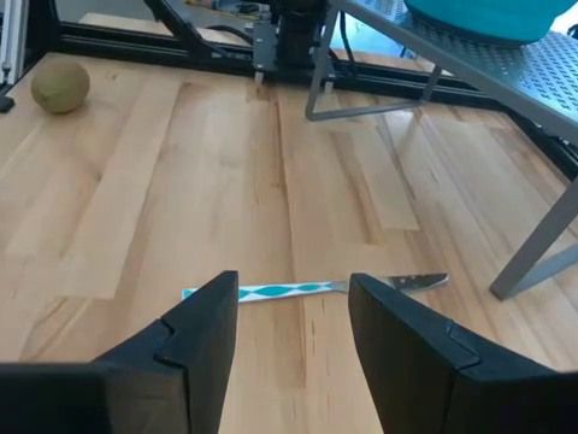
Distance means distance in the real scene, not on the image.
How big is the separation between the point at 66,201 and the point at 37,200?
24mm

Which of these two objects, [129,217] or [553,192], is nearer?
[129,217]

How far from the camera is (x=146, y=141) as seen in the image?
424mm

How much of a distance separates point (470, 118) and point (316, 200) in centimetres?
35.8

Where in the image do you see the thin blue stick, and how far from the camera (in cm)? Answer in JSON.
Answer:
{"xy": [281, 289], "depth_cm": 30.4}

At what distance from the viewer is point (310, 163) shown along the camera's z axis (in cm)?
45.2

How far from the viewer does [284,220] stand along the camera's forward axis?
1.225 feet

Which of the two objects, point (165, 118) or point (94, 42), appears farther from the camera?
point (94, 42)

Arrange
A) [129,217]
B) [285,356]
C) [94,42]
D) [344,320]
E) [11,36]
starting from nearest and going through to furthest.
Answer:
[285,356] → [344,320] → [129,217] → [11,36] → [94,42]

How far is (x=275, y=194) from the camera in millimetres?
398

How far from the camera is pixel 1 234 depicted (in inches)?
11.76

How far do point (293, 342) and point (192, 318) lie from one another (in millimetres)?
219

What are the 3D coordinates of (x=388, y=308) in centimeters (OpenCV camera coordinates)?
(2.0, 1.9, 8.2)

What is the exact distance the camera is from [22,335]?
24.4 centimetres

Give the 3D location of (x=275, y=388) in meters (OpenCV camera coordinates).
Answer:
(-0.009, 0.112, 0.253)

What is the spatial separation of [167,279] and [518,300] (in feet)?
0.994

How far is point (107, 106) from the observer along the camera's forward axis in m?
0.464

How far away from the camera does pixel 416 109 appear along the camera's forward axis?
0.612m
